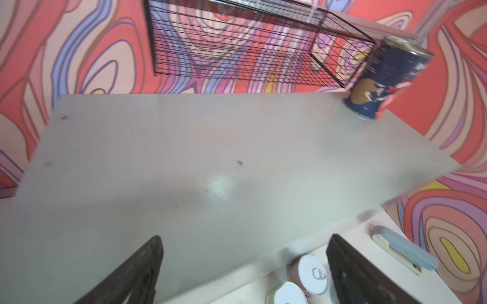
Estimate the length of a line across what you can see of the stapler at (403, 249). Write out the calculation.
Physical size ≈ 6.7 cm
Edges: (397, 259), (410, 241)
Size in pixels = √((410 − 397)² + (259 − 241)²) = 22 px
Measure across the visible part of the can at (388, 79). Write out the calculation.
Physical size ≈ 6.8 cm
Edges: (366, 65), (403, 89)
Size in pixels = √((403 − 366)² + (89 − 65)²) = 44 px
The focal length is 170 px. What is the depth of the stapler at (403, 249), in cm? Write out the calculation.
Distance from the camera = focal length × physical size ÷ size in pixels = 170 × 6.7 ÷ 22 = 51.8 cm
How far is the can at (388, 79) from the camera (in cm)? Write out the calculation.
Distance from the camera = focal length × physical size ÷ size in pixels = 170 × 6.8 ÷ 44 = 26.3 cm
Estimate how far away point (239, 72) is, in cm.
46.3
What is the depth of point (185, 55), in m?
0.388
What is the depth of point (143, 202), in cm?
13.4
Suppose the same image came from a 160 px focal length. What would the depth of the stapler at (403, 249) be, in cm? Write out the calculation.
Distance from the camera = focal length × physical size ÷ size in pixels = 160 × 6.7 ÷ 22 = 48.7 cm
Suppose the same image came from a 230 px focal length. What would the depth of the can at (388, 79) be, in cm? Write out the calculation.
Distance from the camera = focal length × physical size ÷ size in pixels = 230 × 6.8 ÷ 44 = 35.5 cm
